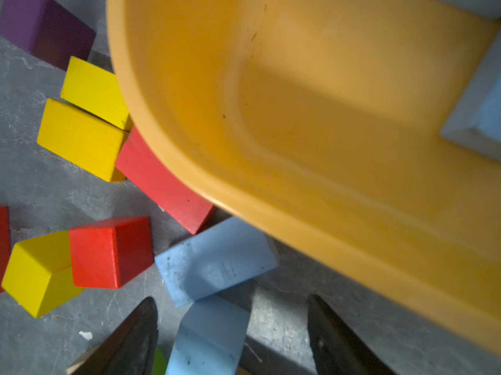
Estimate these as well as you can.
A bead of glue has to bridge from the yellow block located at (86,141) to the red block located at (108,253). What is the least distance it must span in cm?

2

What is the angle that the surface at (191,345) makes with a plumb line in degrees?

89

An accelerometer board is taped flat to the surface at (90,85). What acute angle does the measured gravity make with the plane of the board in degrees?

89

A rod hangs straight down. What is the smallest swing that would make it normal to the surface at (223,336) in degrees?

87

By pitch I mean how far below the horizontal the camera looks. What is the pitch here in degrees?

80

